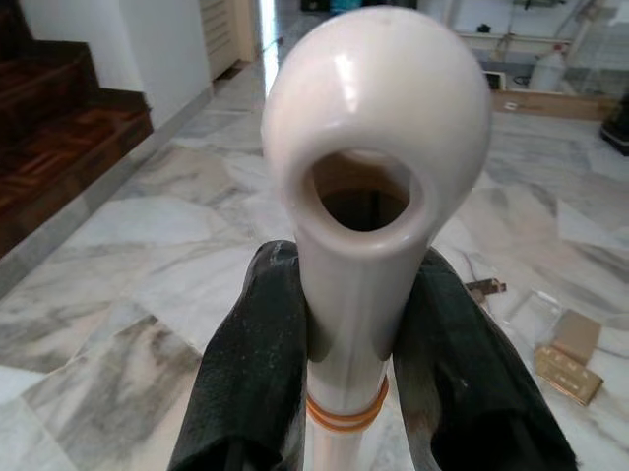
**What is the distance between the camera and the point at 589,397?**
32.6 inches

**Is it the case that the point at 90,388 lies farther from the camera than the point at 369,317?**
yep

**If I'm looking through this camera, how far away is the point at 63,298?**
41.2 inches

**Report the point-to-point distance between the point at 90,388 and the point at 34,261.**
18.8 inches

